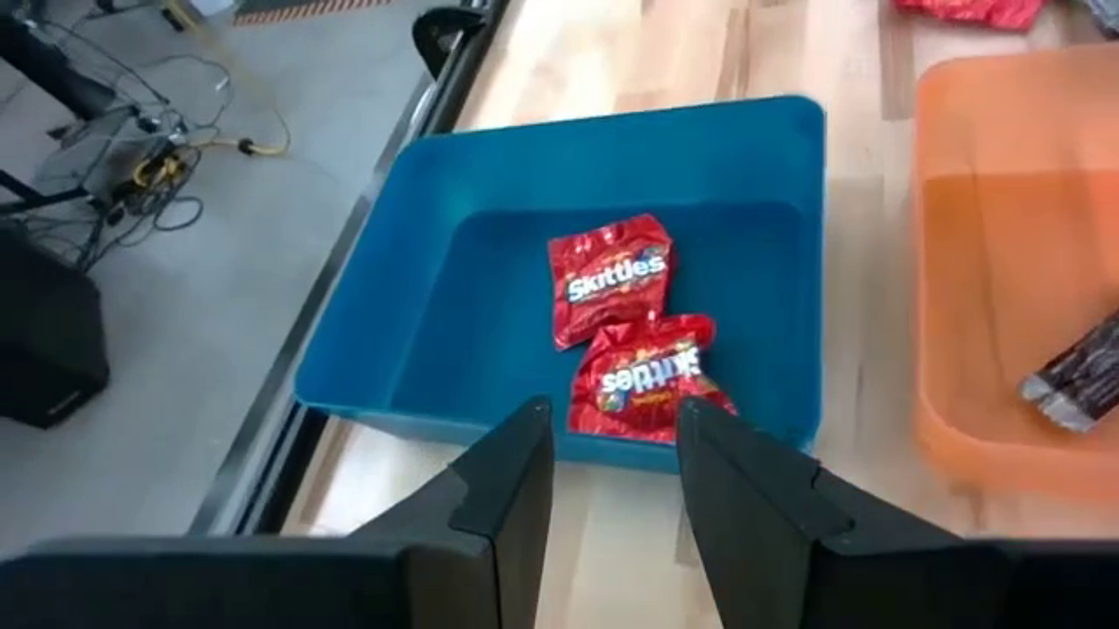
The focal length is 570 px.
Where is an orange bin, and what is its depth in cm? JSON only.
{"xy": [1016, 172], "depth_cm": 28.9}
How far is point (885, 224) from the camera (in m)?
0.301
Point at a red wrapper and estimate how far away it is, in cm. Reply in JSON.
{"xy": [612, 259], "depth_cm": 33.1}
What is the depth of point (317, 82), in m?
2.482
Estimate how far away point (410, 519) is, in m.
0.061
